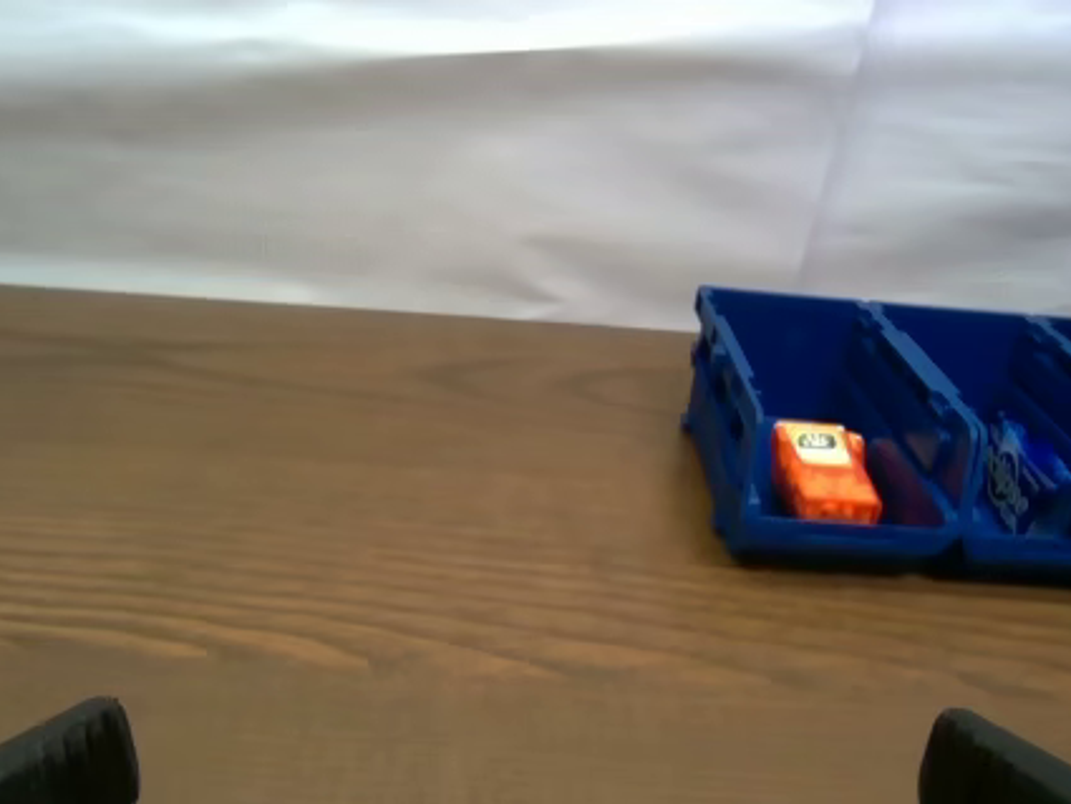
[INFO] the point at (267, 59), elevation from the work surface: 16.6 cm
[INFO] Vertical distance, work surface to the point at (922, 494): 4.2 cm
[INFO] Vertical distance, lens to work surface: 24.5 cm
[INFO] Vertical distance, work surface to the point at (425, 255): 4.4 cm
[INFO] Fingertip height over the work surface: 16.3 cm
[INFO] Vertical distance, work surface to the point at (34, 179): 7.8 cm
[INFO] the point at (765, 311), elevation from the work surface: 7.1 cm
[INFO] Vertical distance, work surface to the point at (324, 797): 0.0 cm
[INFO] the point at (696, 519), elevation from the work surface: 0.0 cm
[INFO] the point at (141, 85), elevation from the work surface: 14.5 cm
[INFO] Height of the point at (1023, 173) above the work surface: 13.6 cm
